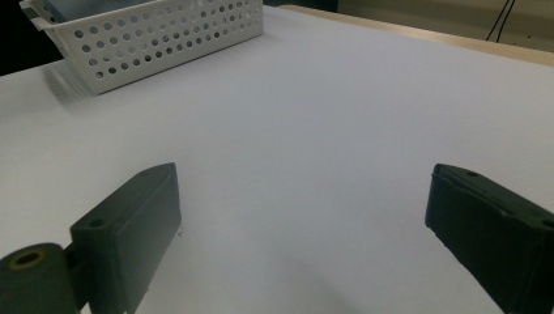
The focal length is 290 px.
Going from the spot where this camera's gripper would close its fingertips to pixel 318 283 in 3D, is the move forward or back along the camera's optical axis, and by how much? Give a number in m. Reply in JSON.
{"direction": "forward", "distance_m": 0.040}

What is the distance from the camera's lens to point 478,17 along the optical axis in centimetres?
116.6

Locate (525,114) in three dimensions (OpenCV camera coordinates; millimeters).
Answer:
(219, -37, 248)

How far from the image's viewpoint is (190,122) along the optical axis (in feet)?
0.921

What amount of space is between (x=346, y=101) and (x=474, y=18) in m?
1.279

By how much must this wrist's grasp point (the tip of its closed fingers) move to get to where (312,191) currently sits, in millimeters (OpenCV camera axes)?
(17, 18, 89)

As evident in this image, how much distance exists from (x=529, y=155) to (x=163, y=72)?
39.3 cm

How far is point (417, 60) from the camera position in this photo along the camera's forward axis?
34.3cm

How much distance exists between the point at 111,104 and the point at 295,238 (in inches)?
10.75

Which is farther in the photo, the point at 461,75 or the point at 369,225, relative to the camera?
the point at 461,75

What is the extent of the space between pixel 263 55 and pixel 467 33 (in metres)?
1.244

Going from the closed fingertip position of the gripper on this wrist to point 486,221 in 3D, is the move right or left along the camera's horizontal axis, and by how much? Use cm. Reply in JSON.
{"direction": "right", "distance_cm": 4.4}

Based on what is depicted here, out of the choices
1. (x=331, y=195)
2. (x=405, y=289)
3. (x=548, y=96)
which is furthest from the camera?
(x=548, y=96)

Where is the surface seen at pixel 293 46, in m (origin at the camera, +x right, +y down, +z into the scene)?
(0.024, -0.159, 0.410)

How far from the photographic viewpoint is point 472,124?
0.796 ft

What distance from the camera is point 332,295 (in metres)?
0.147

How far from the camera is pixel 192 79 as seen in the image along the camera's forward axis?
0.354 metres

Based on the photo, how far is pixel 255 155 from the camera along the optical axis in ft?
0.774

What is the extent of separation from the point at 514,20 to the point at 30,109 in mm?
1516

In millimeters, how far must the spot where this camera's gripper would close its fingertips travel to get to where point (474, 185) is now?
57

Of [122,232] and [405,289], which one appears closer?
[122,232]

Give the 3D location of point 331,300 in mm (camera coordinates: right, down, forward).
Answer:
(28, 74, 145)

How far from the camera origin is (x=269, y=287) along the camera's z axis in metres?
0.153

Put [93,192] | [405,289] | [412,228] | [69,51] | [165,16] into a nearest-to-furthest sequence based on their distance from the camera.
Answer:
[405,289], [412,228], [93,192], [69,51], [165,16]

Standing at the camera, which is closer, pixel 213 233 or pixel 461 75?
pixel 213 233

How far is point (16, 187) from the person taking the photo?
23.0 centimetres

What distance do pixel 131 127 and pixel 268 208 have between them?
7.00 inches
